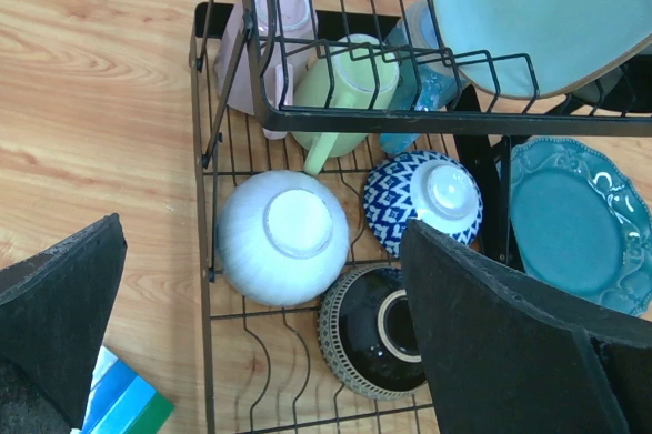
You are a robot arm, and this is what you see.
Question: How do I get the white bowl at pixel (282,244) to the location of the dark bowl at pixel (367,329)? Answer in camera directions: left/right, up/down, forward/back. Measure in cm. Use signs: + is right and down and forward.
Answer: [6.5, 6.6, 0.5]

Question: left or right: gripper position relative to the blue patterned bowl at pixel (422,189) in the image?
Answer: left

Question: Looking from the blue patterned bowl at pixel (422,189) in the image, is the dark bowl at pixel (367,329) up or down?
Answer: down

